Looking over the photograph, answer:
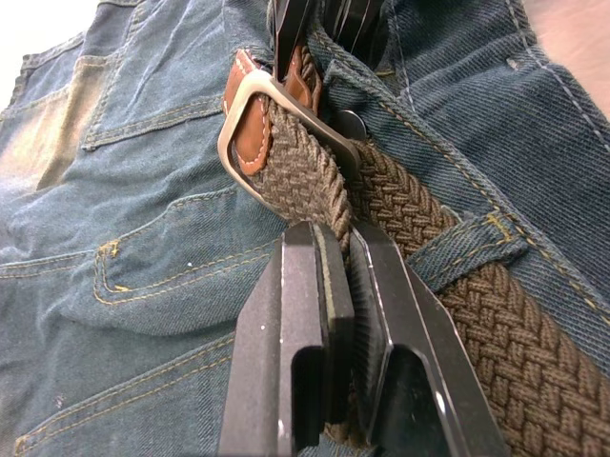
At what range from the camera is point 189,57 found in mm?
245

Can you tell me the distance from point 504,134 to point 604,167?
26 mm

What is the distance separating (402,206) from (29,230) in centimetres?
26.0

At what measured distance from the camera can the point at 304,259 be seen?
71 millimetres

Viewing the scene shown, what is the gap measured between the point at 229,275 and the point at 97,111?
217 mm

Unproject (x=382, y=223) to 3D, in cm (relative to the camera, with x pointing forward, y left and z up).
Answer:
(9.9, -2.1, 0.1)

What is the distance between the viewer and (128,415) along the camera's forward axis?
158mm

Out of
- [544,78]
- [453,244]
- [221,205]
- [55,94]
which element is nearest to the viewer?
[453,244]

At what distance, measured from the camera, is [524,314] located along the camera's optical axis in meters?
0.079

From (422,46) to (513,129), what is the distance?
4.9 centimetres

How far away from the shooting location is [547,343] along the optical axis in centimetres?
7.5

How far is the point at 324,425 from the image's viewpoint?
0.066 meters

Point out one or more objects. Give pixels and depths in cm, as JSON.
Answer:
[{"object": "brown braided belt", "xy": [400, 205], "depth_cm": 9.8}]

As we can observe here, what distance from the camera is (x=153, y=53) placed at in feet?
0.904

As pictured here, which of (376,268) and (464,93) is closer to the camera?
(376,268)

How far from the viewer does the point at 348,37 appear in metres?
0.125

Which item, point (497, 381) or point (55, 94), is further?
point (55, 94)

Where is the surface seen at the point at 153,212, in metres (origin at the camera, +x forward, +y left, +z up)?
(0.192, 0.076, 0.007)
